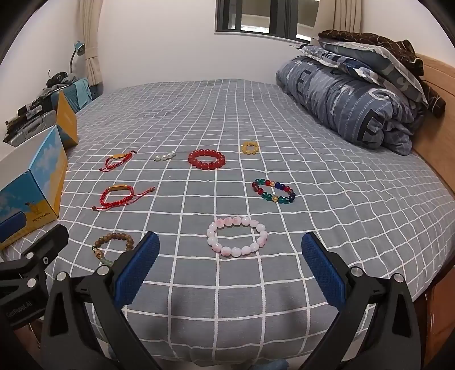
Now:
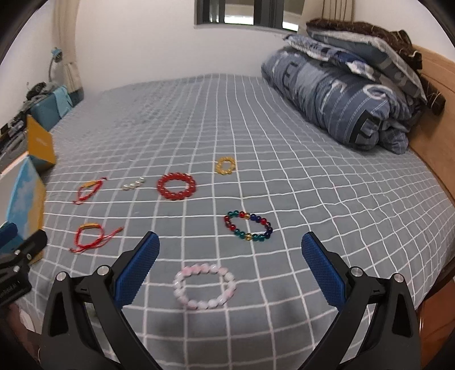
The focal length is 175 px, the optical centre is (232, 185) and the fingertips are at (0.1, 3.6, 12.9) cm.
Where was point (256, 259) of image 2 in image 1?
[283, 216]
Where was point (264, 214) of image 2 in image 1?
[286, 184]
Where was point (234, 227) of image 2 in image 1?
[262, 190]
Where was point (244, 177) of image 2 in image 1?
[267, 157]
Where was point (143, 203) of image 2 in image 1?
[175, 170]
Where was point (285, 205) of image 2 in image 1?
[304, 179]
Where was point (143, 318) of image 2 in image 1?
[171, 267]
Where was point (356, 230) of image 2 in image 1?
[366, 203]
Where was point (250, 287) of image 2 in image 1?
[279, 239]
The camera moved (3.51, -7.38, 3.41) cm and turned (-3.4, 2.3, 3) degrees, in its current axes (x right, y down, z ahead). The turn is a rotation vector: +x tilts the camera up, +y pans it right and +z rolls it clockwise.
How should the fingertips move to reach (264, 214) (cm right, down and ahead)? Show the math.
Same point in image 1: (286, 184)
Lens distortion: small
Without the rotation = (286, 184) rotated by (3.4, -2.3, -3) degrees = (278, 171)
Disparity in y = 171 - 214 = -43 px
Pixels from centre = 171 - 185 = -14 px
Depth = (focal length × move down - pixels from centre × move ahead) / disparity = (175 × (-7.38) - (-14) × 3.41) / (-43) = (-1291.5 - (-47.74)) / (-43) = -1243.76 / (-43) = 28.9 cm
Right of the camera = (x - centre x) × depth / focal length = (264 - 232) × 28.9 / 175 = 5.3 cm
Down from the camera = (y - centre y) × depth / focal length = (214 - 185) × 28.9 / 175 = 4.8 cm
Offset = (right, down, depth) - fingertips = (5.3, 4.8, 28.9) - (0.1, 3.6, 12.9) = (5.2, 1.2, 16.0) cm
Between the fingers? no
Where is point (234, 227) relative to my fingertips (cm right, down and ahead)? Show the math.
Same point in image 1: (262, 190)
Lens distortion: small
Without the rotation = (262, 190) rotated by (3.4, -2.3, -3) degrees = (255, 178)
Disparity in y = 178 - 227 = -49 px
Pixels from centre = 178 - 185 = -7 px
Depth = (focal length × move down - pixels from centre × move ahead) / disparity = (175 × (-7.38) - (-7) × 3.41) / (-49) = (-1291.5 - (-23.87)) / (-49) = -1267.63 / (-49) = 25.9 cm
Right of the camera = (x - centre x) × depth / focal length = (234 - 232) × 25.9 / 175 = 0.3 cm
Down from the camera = (y - centre y) × depth / focal length = (227 - 185) × 25.9 / 175 = 6.2 cm
Offset = (right, down, depth) - fingertips = (0.3, 6.2, 25.9) - (0.1, 3.6, 12.9) = (0.2, 2.6, 13.0) cm
Between the fingers? no
